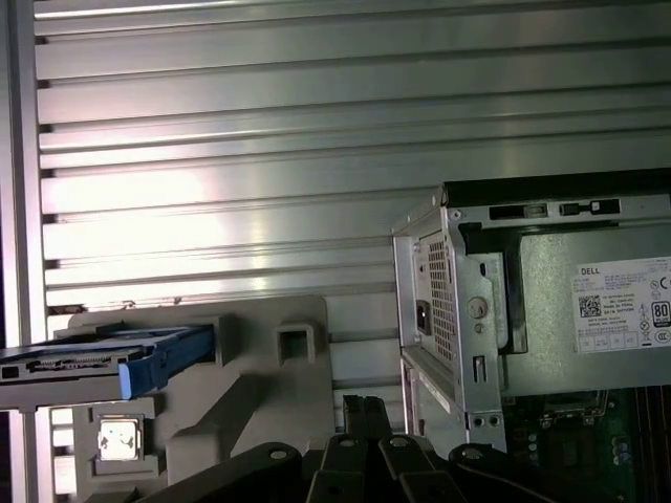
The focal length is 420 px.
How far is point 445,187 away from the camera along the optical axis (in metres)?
0.184

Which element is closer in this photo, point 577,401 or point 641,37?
point 577,401

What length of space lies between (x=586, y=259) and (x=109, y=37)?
0.410 metres

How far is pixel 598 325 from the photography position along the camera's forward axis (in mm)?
195

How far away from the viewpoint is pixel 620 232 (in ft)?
0.645

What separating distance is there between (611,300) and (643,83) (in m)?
0.281

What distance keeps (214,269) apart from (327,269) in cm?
9.7

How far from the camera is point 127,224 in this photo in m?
0.357

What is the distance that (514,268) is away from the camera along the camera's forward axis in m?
0.187

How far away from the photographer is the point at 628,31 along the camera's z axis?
36.6 cm

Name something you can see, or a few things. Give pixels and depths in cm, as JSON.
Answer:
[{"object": "grey holder", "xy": [262, 367], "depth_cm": 34.7}]

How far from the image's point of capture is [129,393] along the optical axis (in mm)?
187

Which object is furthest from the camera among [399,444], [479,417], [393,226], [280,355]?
[393,226]

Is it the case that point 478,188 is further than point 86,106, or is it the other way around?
point 86,106

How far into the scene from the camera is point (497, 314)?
0.601 feet

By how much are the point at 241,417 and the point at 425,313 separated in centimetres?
14.9

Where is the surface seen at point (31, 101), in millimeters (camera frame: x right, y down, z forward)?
(-266, -137, 359)

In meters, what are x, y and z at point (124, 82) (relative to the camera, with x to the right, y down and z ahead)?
(-0.186, -0.154, 0.361)
